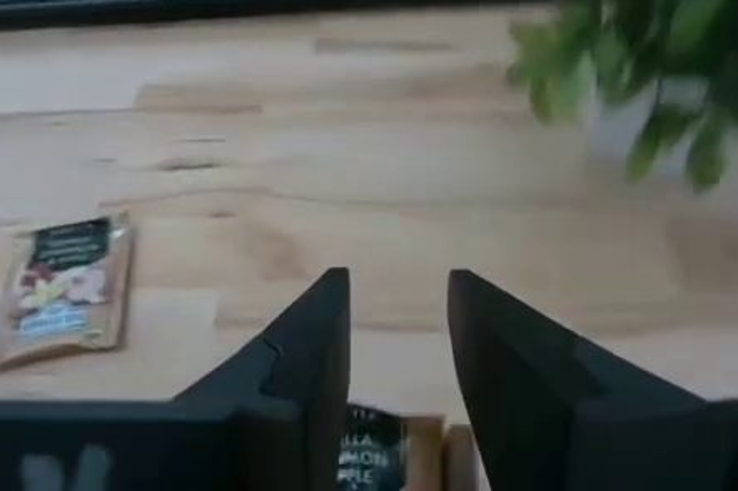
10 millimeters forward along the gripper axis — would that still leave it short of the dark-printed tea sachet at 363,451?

yes

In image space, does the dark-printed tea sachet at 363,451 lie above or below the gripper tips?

below

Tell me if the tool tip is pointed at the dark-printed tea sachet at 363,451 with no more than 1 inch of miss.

no

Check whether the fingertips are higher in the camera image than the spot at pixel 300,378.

yes

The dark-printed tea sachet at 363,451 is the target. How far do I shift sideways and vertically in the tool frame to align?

7 millimeters to the left, 67 millimeters down

